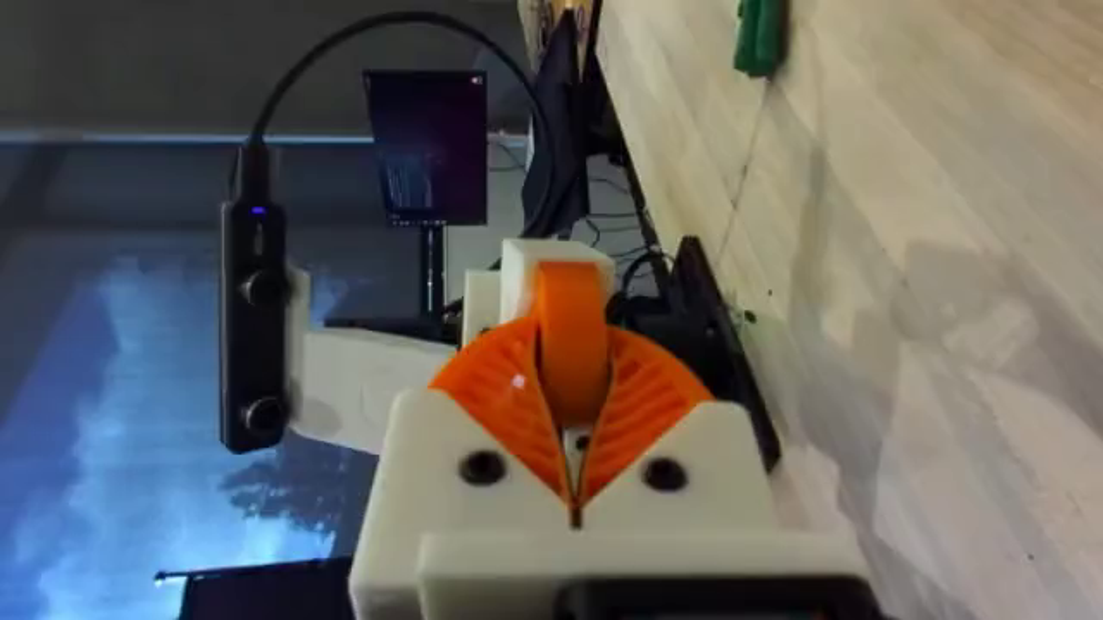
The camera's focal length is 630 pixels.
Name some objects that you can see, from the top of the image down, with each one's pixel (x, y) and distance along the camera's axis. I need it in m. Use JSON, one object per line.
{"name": "green plastic object", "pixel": [762, 28], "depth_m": 0.370}
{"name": "black computer monitor", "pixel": [557, 85], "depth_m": 0.885}
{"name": "black computer monitor", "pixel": [428, 126], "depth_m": 1.966}

